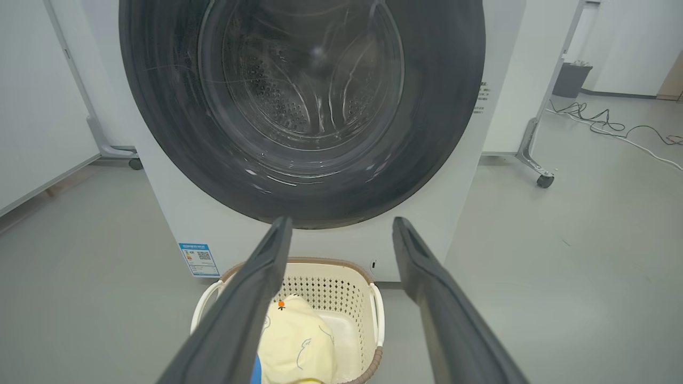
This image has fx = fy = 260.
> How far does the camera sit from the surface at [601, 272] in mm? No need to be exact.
661 millimetres
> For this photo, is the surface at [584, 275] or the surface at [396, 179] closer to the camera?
the surface at [396, 179]
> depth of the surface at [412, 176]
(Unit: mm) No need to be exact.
407 millimetres
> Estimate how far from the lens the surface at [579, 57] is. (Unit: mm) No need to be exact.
2574 millimetres
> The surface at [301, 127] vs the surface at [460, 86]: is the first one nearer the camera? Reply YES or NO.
NO
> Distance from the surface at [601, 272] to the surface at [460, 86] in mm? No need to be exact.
719 millimetres
